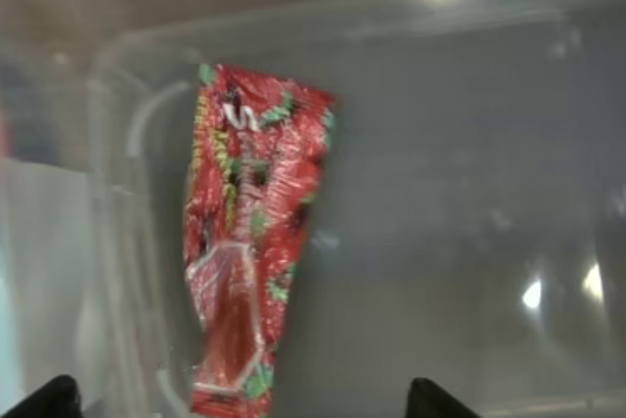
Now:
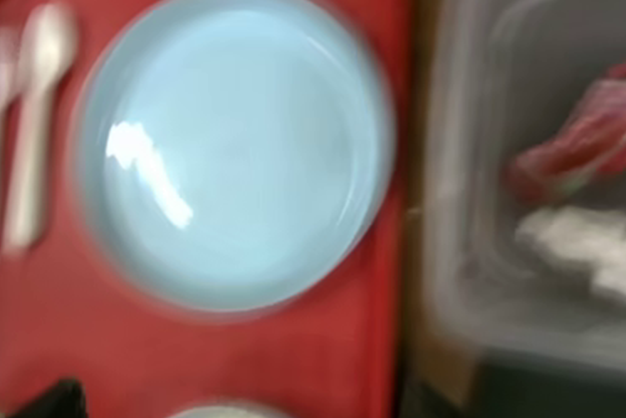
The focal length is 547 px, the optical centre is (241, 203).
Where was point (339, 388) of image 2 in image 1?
out of view
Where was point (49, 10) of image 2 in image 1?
out of view
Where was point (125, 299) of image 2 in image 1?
out of view
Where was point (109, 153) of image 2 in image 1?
out of view
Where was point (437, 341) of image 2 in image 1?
out of view
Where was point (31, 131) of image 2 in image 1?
out of view
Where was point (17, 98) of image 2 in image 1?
out of view
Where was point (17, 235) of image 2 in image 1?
out of view
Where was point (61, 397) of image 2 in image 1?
on the gripper
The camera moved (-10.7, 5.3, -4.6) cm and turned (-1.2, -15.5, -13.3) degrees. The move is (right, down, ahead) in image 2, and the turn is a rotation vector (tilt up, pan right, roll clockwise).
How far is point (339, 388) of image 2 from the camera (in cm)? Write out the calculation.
In image 1: out of view, so can't triangulate
Estimated depth ~ 29.7 cm
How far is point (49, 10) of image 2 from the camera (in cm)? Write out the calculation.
In image 1: out of view, so can't triangulate
Estimated depth ~ 35.6 cm
